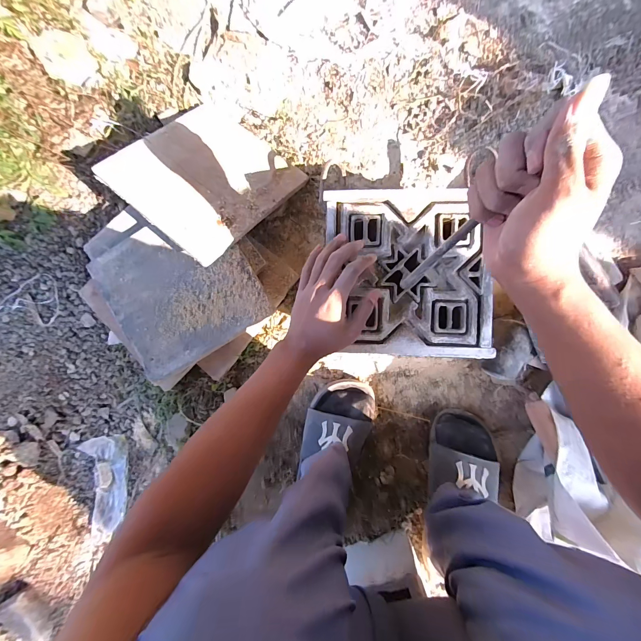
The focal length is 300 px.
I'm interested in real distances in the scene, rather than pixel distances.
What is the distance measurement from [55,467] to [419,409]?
756 millimetres

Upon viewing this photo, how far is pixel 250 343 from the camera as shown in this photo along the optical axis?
56.3cm

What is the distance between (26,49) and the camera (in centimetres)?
56.8

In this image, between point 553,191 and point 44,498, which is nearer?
point 553,191

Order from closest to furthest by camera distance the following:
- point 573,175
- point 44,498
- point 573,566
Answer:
point 573,175, point 573,566, point 44,498

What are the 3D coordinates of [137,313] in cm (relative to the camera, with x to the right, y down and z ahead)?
(-31.6, -1.2, 52.7)

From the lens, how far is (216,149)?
53.9 cm

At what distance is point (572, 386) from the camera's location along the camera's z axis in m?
0.253

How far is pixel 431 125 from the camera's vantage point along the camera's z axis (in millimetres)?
537

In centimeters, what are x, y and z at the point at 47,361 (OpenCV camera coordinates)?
(-55.0, 8.3, 61.4)

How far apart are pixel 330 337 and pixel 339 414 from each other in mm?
207

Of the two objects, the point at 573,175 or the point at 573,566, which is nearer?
the point at 573,175

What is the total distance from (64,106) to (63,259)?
0.951 feet

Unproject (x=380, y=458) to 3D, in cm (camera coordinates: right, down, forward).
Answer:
(11.1, 25.4, 56.0)

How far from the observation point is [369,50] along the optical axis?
1.765 ft

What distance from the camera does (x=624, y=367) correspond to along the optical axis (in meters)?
0.218

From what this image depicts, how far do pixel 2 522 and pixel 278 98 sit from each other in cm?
100.6

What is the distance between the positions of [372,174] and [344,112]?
128 mm

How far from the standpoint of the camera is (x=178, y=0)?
1.888 feet

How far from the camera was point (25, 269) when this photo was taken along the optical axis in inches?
23.78

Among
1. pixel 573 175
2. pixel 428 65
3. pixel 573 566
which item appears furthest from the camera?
pixel 428 65

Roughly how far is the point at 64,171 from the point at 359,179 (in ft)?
1.900

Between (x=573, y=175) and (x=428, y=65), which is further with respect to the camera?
(x=428, y=65)
